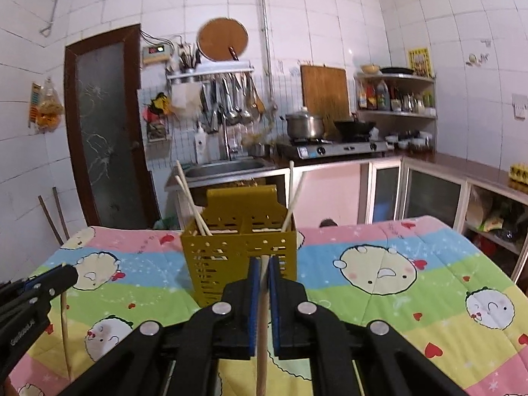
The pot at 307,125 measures 0.7 ft across.
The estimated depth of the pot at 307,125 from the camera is 4.4 ft.
